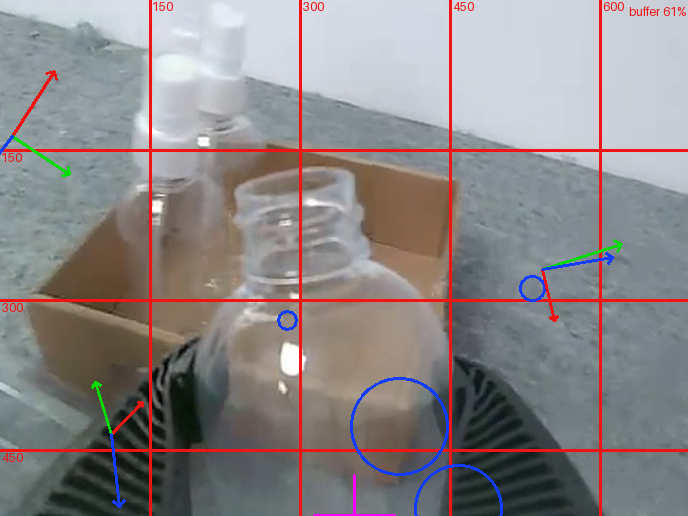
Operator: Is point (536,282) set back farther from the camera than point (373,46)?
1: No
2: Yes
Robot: 1
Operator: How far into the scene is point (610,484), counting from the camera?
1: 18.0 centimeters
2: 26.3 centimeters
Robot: 2
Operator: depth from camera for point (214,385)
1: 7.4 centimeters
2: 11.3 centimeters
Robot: 2
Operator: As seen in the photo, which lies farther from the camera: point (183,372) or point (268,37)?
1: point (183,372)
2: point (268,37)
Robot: 2
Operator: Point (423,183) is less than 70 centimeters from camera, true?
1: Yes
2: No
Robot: 1
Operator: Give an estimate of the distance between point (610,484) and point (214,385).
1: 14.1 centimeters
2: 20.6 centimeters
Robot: 2
